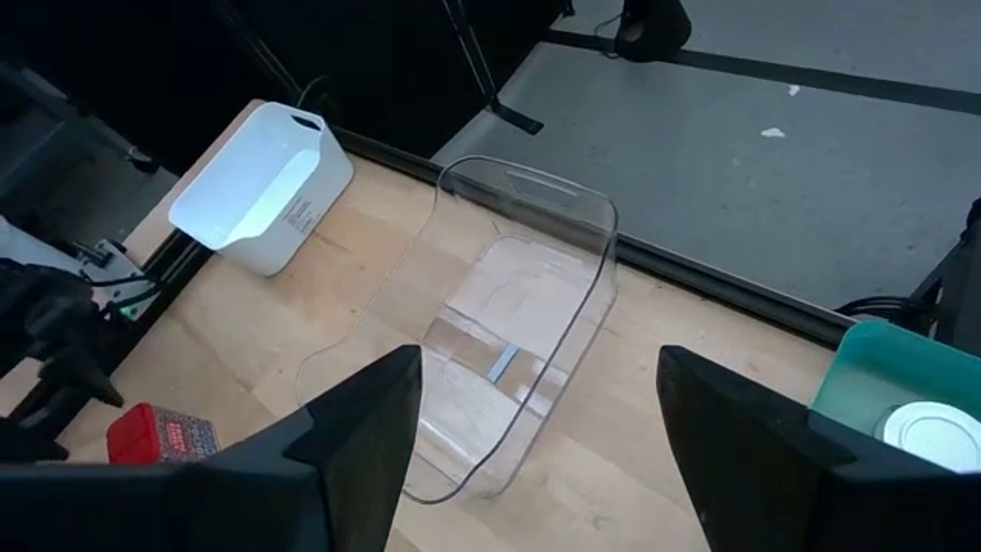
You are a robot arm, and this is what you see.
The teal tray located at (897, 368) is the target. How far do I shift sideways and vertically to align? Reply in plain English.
26.8 cm to the right and 12.2 cm down should do it.
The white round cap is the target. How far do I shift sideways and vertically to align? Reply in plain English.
20.5 cm to the right and 9.9 cm down should do it.
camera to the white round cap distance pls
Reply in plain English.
It's roughly 24.2 cm from the lens.
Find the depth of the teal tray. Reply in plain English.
The camera is 33.8 cm from the teal tray.
